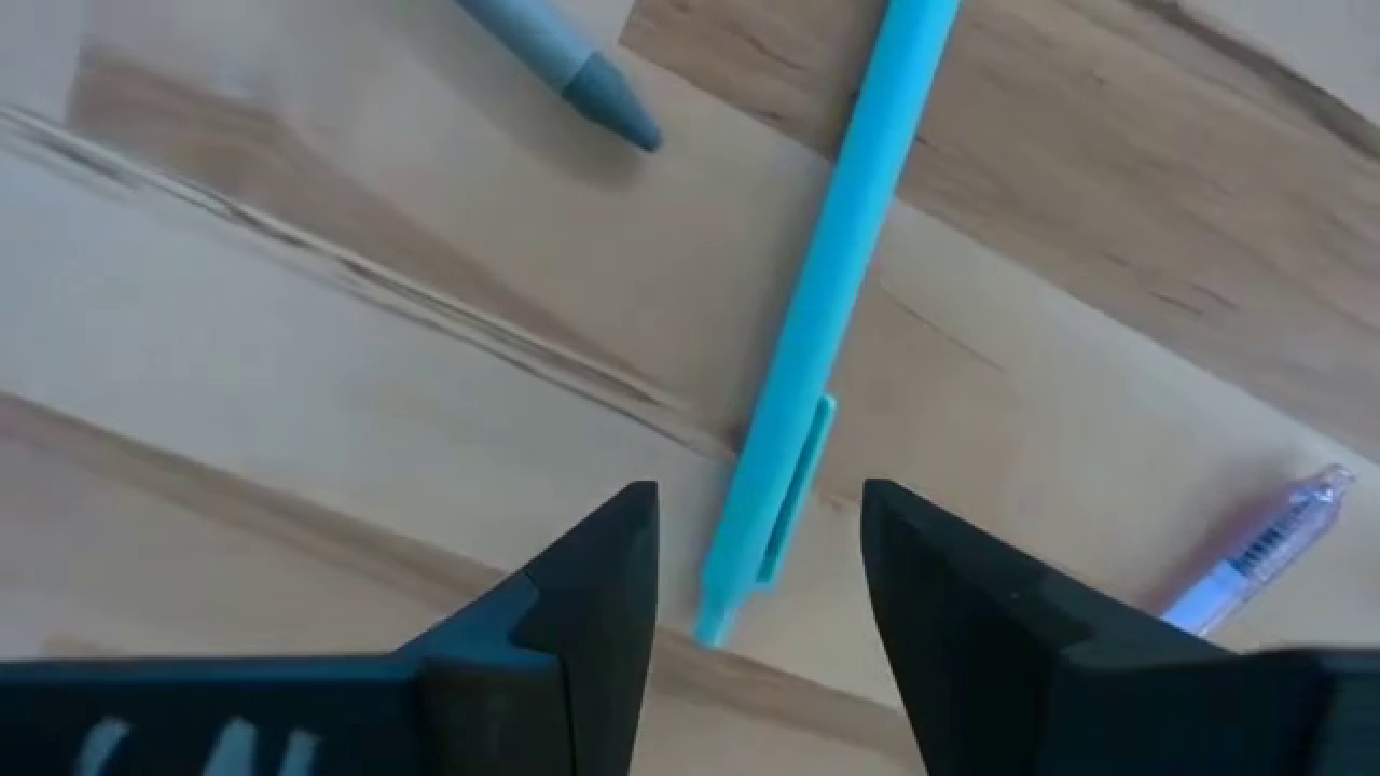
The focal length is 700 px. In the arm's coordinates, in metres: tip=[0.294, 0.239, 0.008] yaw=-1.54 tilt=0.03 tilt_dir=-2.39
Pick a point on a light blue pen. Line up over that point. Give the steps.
Light blue pen: pixel (779, 462)
Where the gripper would land: (765, 476)
Offset right in the picture: about 0.002 m
Offset up in the picture: about 0.003 m
Picture right, in the arm's axes = (cos(yaw), sin(yaw)) = (cos(-1.54), sin(-1.54)) = (0.031, -1.000)
Picture up, in the arm's axes = (-sin(yaw), cos(yaw)) = (1.000, 0.031)
Move = offset right * picture right + offset up * picture up = 0.002 * (0.031, -1.000) + 0.003 * (1.000, 0.031) = (0.003, -0.002) m
Goal = tip + move = (0.294, 0.239) + (0.003, -0.002) = (0.297, 0.237) m
Distance to move = sqrt(0.003^2 + (-0.002)^2) = 0.004 m
Already lined up (within 0.02 m)? 0.004 < 0.02, so yes
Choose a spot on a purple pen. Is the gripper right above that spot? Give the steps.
Purple pen: pixel (1296, 520)
Where the gripper would land: (765, 476)
Offset right in the picture: about 0.107 m
Offset up in the picture: about -0.016 m
Picture right, in the arm's axes = (cos(yaw), sin(yaw)) = (cos(-1.54), sin(-1.54)) = (0.031, -1.000)
Picture up, in the arm's axes = (-sin(yaw), cos(yaw)) = (1.000, 0.031)
Move = offset right * picture right + offset up * picture up = 0.107 * (0.031, -1.000) + (-0.016) * (1.000, 0.031) = (-0.013, -0.107) m
Goal = tip + move = (0.294, 0.239) + (-0.013, -0.107) = (0.281, 0.132) m
Distance to move = sqrt((-0.013)^2 + (-0.107)^2) = 0.108 m
Lined up (within 0.02 m)? 0.108 >= 0.02, so no
